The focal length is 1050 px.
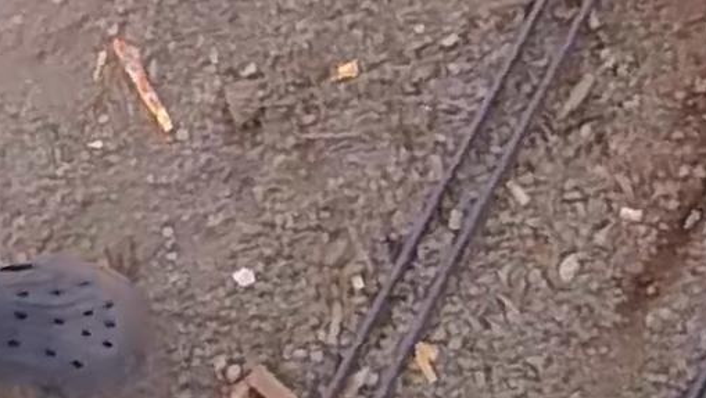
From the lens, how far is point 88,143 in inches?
40.56

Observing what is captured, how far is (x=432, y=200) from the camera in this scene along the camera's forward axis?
970mm

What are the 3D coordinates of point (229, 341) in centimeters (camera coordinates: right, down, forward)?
(-11.2, 13.0, 95.6)

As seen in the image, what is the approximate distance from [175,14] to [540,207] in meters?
0.412

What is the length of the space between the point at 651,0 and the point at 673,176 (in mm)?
185

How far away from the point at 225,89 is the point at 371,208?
0.623 feet

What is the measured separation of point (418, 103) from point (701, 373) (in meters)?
0.361

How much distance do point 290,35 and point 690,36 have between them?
0.391 metres

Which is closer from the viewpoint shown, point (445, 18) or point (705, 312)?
point (705, 312)

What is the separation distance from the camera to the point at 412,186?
977mm

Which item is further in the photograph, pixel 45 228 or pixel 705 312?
pixel 45 228

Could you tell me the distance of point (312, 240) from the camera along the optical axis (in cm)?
97.5

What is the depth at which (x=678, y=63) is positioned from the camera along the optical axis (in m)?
0.989

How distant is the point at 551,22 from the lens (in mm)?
1012

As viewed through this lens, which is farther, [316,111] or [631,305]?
[316,111]

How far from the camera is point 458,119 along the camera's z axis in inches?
38.96

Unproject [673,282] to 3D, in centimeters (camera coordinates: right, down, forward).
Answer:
(28.8, 7.5, 92.1)

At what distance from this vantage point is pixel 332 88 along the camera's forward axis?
1021 millimetres

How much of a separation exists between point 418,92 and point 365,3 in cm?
11.1

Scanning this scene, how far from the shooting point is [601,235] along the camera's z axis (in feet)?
3.097

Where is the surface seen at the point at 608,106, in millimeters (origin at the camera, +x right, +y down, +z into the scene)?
(243, -89, 983)
